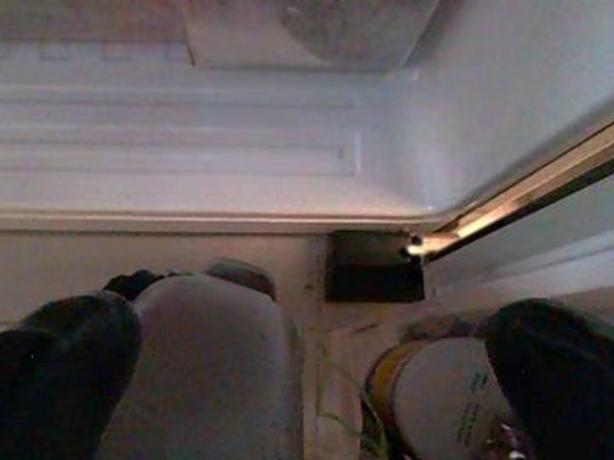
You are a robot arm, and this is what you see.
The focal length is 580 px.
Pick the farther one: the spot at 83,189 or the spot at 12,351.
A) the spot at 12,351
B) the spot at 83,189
B
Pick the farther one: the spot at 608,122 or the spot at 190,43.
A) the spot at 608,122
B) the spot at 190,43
B
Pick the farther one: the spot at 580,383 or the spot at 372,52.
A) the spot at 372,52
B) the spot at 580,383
A
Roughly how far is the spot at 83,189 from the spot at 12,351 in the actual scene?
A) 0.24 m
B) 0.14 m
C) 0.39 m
C
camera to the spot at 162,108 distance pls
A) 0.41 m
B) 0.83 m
A
